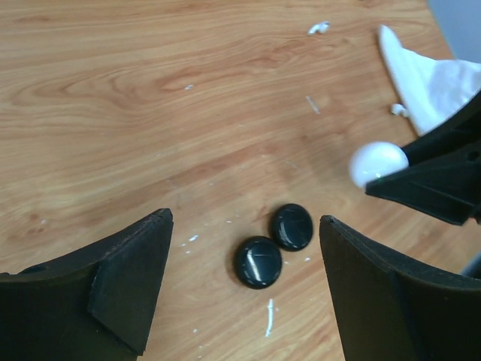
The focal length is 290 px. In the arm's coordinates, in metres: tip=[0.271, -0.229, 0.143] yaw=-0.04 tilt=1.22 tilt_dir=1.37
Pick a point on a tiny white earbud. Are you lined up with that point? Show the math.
Tiny white earbud: at (319, 28)
Going straight down, the gripper lands at: (186, 243)
Gap right in the picture ≈ 0.150 m
Gap up in the picture ≈ 0.294 m
Picture right, in the arm's axes = (cos(yaw), sin(yaw)) = (cos(-0.04), sin(-0.04)) = (0.999, -0.040)
Picture up, in the arm's axes = (-sin(yaw), cos(yaw)) = (0.040, 0.999)
Move = gap right × picture right + gap up × picture up = 0.150 × (0.999, -0.040) + 0.294 × (0.040, 0.999) = (0.162, 0.288) m
Target = tip + move = (0.271, -0.229) + (0.162, 0.288) = (0.433, 0.059) m
Length of the move = √(0.162² + 0.288²) = 0.330 m
Lined up (within 0.02 m)? 0.330 ≥ 0.02, so no
